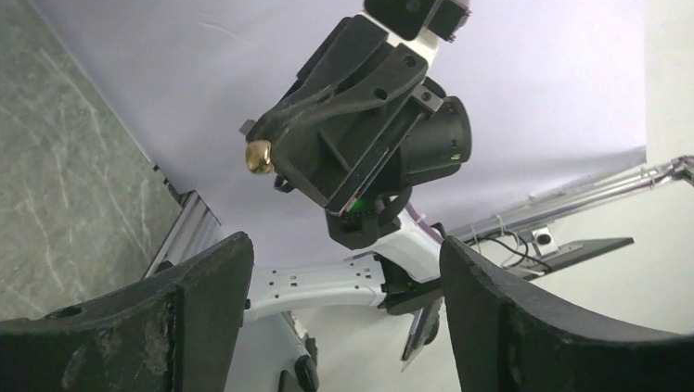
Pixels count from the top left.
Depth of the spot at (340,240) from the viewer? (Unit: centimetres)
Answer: 36.1 cm
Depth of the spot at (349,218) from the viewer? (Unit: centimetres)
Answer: 34.6 cm
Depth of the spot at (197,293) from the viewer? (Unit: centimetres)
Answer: 10.0 cm
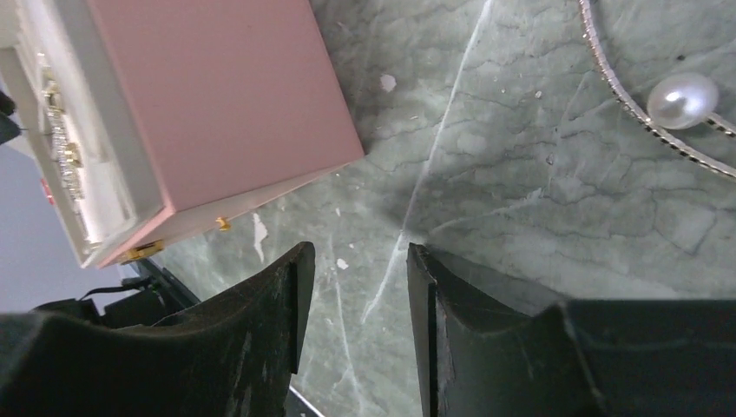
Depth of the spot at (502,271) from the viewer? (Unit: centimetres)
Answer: 12.8 cm
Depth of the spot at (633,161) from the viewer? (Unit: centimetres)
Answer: 9.3 cm
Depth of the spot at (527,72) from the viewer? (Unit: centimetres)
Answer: 10.4 cm
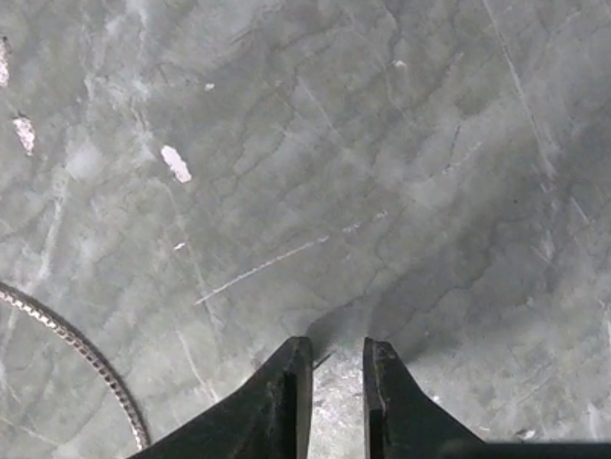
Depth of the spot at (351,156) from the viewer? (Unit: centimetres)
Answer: 13.6 cm
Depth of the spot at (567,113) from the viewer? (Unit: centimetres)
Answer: 12.7 cm
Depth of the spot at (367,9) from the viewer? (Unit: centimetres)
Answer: 12.6 cm
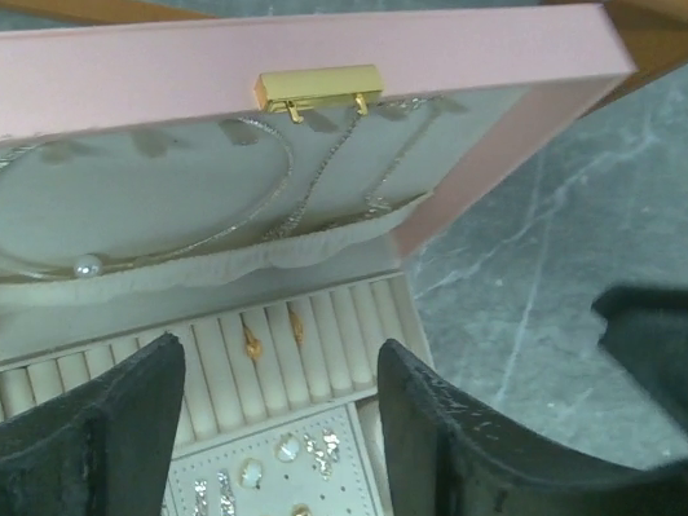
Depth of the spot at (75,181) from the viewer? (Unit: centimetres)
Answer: 15.4 cm
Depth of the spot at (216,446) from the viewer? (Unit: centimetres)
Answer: 27.8 cm
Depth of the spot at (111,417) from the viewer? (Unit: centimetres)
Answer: 8.6 cm
